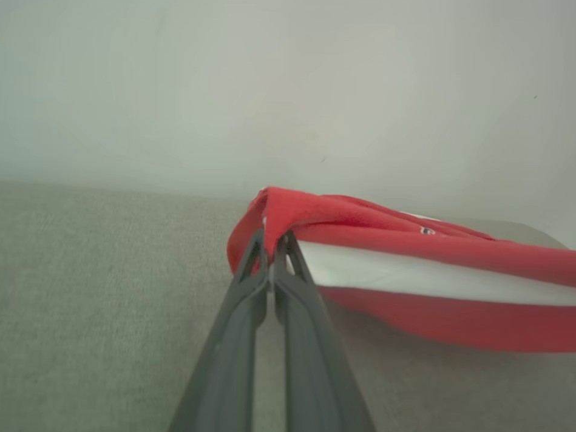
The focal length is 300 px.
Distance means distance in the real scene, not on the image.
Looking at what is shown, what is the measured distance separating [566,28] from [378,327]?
0.651 meters

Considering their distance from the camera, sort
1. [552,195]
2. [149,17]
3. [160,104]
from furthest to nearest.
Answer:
[552,195] → [160,104] → [149,17]

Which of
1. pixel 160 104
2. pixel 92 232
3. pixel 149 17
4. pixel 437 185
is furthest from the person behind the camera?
pixel 437 185

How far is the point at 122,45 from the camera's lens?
12.82 inches

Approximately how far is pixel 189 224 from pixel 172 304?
0.095m

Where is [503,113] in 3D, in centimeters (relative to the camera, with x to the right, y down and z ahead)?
(41.0, -19.5, 57.8)

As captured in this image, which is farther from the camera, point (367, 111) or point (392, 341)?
point (367, 111)

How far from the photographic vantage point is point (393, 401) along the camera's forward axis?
17.7 centimetres

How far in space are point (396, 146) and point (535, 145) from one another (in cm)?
36.6

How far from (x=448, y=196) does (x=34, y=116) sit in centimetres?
74.0

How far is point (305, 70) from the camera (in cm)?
41.2

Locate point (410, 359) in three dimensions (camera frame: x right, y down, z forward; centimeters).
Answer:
(8.9, 10.4, 21.0)

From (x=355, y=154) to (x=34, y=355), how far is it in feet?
1.614

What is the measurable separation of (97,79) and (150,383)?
1.156ft

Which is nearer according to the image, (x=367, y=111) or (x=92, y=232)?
(x=92, y=232)

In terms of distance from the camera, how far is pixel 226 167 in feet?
1.484

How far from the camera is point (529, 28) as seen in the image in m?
0.494

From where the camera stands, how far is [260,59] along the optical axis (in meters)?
0.386

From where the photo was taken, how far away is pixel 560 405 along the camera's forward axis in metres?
0.220

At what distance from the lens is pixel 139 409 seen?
130 millimetres

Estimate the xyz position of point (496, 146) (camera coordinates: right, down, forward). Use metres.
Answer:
(0.429, -0.142, 0.623)

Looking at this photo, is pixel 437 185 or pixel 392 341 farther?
pixel 437 185

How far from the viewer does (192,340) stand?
0.167 meters
